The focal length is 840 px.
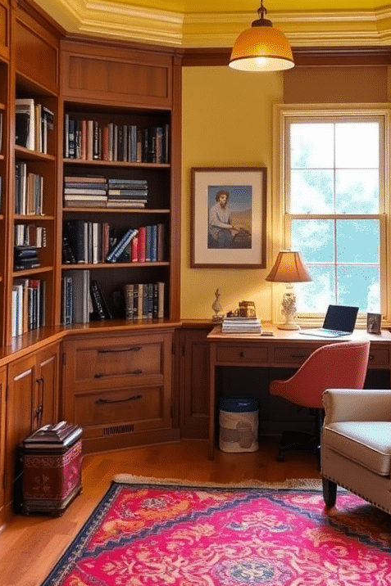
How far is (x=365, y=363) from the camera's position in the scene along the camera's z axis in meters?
5.28

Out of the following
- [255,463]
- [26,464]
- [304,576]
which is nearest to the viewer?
[304,576]

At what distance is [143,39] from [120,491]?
305cm

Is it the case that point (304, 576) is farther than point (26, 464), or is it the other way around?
point (26, 464)

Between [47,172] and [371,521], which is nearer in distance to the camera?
[371,521]

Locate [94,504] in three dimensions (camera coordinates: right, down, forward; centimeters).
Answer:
(-55, 115, 486)

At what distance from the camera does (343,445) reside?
4.53m

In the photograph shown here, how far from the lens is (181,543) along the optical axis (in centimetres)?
429

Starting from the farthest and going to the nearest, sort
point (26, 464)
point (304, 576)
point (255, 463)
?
point (255, 463), point (26, 464), point (304, 576)

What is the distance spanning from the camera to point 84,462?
569 cm

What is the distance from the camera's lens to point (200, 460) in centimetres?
573

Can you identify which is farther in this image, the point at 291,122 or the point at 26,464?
the point at 291,122

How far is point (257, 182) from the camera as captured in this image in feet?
20.3

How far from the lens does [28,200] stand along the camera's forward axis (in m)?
5.28

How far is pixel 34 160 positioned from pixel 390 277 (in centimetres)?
270

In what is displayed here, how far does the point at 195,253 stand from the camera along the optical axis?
6.28 m

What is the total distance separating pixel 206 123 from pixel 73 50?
1.14m

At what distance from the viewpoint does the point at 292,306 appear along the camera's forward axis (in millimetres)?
6061

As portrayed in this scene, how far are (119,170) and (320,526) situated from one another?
305 cm

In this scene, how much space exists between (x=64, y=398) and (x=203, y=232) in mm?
1576

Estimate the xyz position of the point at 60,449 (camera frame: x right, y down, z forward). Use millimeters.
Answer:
(-714, 817, 4652)

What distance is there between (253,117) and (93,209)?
1385 mm

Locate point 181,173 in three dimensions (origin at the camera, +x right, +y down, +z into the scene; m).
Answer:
(-0.10, -0.90, 6.22)
